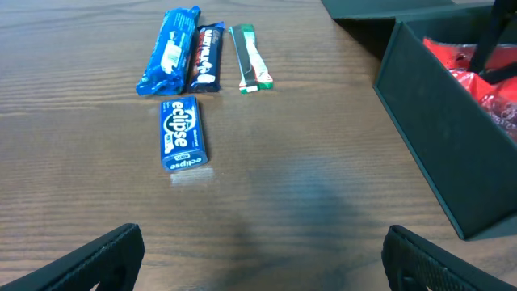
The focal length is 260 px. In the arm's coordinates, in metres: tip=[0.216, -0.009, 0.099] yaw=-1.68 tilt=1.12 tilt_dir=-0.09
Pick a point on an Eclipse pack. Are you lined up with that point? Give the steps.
Eclipse pack: pixel (182, 135)
Where the gripper would land if lowered straight down: below the image
Offset right in the image ≈ -0.075 m
Offset up in the image ≈ 0.125 m
Image right, in the arm's axes = (cos(yaw), sin(yaw)) = (cos(-1.68), sin(-1.68)) = (-0.109, -0.994)
Image up, in the arm's axes = (-sin(yaw), cos(yaw)) = (0.994, -0.109)
Move = offset right × image right + offset up × image up = -0.075 × (-0.109, -0.994) + 0.125 × (0.994, -0.109) = (0.132, 0.061) m
Target = tip + move = (0.216, -0.009) + (0.132, 0.061) = (0.348, 0.052) m
Length of the move = √(0.132² + 0.061²) = 0.145 m
Lined up (within 0.02 m)? 0.145 ≥ 0.02, so no
